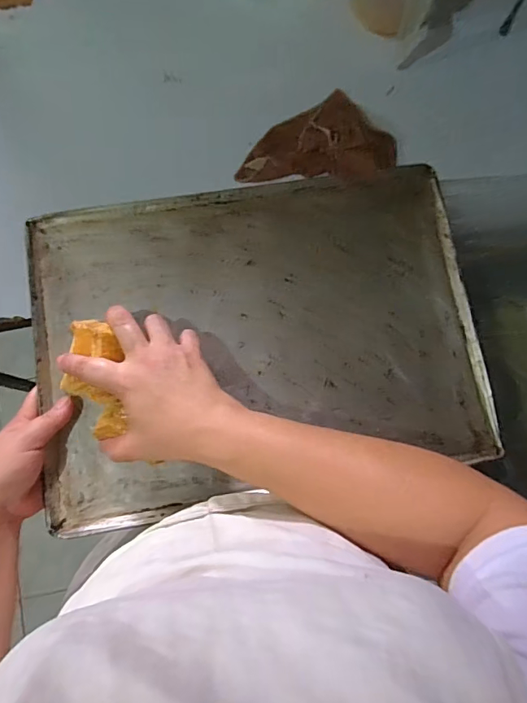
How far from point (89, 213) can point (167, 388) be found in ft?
0.79

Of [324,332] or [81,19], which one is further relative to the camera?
[81,19]

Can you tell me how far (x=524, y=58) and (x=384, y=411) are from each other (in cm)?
67.7

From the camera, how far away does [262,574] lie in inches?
10.60

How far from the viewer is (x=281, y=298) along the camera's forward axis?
0.50 meters

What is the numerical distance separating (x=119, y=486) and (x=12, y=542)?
0.330 feet

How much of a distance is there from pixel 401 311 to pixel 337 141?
0.35 meters

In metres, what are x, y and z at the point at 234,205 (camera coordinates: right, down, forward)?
(-0.033, -0.162, 0.517)

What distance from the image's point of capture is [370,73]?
75.7cm

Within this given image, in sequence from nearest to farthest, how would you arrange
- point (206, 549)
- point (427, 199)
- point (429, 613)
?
point (429, 613)
point (206, 549)
point (427, 199)

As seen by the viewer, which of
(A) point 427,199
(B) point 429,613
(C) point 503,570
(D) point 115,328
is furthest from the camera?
(A) point 427,199

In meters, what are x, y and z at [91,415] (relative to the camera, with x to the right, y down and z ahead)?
(-0.171, 0.063, 0.455)

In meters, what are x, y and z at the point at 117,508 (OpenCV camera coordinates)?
(-0.142, 0.151, 0.448)

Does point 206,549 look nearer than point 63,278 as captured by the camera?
Yes

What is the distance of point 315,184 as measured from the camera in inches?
20.73

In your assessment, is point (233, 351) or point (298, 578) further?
point (233, 351)

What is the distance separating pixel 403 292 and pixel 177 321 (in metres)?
0.25

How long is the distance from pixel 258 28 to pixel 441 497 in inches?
30.52

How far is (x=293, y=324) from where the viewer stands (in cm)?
49.9

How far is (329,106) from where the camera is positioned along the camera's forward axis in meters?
0.74

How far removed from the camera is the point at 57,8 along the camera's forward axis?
0.78 m

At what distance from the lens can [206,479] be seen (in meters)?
0.46

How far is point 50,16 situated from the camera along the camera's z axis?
771 millimetres
